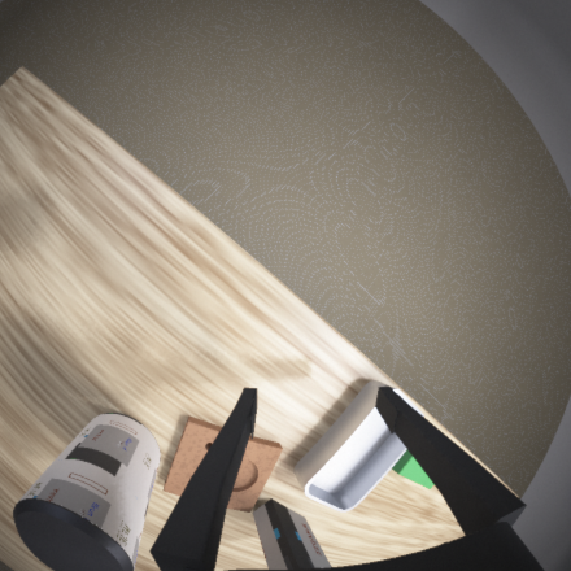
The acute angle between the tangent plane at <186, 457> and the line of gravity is 90°.
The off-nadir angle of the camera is 16°.
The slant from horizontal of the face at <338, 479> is 0°.
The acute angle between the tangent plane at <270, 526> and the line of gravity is 0°.
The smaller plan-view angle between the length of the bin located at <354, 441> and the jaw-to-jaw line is 49°.
